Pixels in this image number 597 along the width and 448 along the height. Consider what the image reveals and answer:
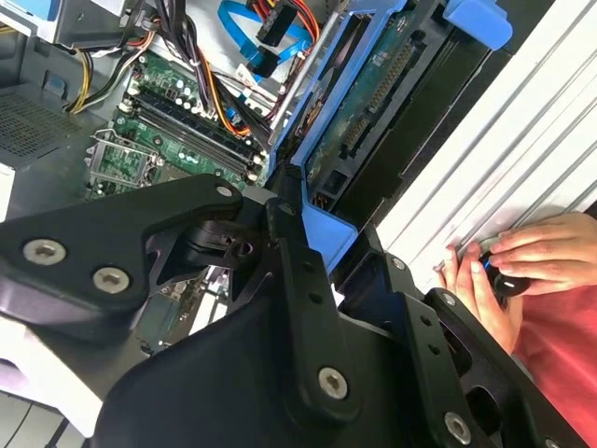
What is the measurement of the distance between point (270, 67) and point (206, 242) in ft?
0.456

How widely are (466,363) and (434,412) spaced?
0.042 meters

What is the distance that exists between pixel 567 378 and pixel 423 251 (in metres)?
0.351

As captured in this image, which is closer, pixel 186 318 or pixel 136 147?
pixel 136 147

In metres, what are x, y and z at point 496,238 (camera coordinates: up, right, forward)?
(-0.021, 0.257, 0.472)

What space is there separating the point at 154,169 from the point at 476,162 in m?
0.375

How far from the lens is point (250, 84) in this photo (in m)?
0.335

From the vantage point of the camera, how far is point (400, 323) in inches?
3.58

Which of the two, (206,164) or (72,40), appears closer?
(72,40)

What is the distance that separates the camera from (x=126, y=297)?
0.064m

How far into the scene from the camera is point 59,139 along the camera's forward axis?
341 millimetres

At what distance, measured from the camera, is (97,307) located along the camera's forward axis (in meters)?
0.060

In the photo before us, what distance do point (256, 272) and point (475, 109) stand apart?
391 millimetres

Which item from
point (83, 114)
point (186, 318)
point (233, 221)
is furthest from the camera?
point (186, 318)

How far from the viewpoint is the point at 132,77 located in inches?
14.91

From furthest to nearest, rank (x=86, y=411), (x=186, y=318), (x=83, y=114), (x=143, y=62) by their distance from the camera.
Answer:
(x=186, y=318) → (x=83, y=114) → (x=143, y=62) → (x=86, y=411)

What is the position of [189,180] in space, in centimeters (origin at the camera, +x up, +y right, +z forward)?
(1.2, -3.0, 10.4)

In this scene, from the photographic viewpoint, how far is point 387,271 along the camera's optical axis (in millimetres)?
116

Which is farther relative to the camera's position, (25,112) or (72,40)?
(25,112)

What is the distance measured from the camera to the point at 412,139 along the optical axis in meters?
0.120

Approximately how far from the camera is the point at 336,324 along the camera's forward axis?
0.076 meters

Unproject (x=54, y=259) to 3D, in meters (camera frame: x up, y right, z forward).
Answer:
(-0.006, -0.042, 0.063)

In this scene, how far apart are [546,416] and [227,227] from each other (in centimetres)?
9.2
